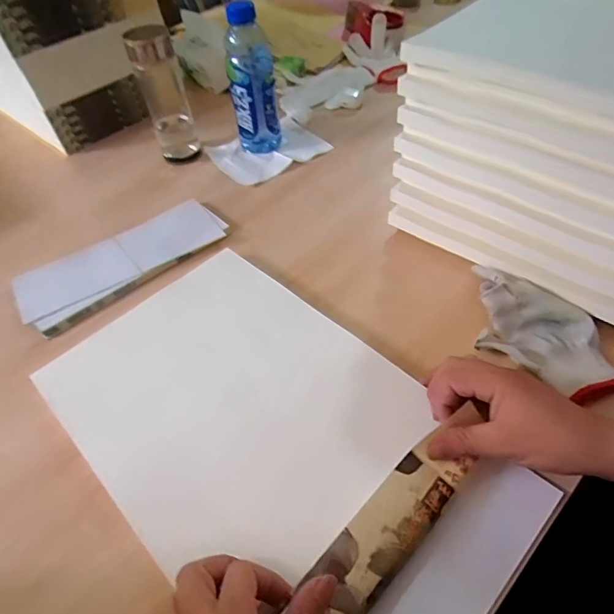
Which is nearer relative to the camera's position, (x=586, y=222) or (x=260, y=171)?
(x=586, y=222)

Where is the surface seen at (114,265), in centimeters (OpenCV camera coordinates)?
(-24.5, -5.3, 58.4)

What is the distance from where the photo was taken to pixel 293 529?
14.88 inches

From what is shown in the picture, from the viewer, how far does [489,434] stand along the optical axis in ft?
1.159

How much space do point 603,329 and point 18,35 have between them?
86.2 cm

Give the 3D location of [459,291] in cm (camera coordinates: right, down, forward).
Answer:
(17.5, -1.7, 52.8)

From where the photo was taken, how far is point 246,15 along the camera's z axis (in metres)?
0.628

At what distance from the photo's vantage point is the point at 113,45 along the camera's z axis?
749mm

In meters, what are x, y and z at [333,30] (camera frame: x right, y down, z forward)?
(0.062, -0.645, 1.073)

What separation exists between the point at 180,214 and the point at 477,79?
404mm

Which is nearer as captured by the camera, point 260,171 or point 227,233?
point 227,233

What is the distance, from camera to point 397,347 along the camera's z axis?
48.7 centimetres

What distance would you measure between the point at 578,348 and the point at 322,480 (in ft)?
0.918

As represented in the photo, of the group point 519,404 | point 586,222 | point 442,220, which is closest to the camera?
point 519,404

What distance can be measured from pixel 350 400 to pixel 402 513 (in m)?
0.114

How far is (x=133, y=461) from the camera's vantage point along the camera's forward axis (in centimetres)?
40.3

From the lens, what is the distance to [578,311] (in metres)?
0.468

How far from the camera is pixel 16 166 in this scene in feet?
2.605

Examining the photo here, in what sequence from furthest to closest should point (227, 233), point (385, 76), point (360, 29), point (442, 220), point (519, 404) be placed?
point (360, 29)
point (385, 76)
point (227, 233)
point (442, 220)
point (519, 404)

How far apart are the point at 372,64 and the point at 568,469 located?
0.828 m

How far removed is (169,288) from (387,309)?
255mm

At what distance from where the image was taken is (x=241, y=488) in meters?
0.401

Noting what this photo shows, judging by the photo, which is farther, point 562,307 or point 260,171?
point 260,171
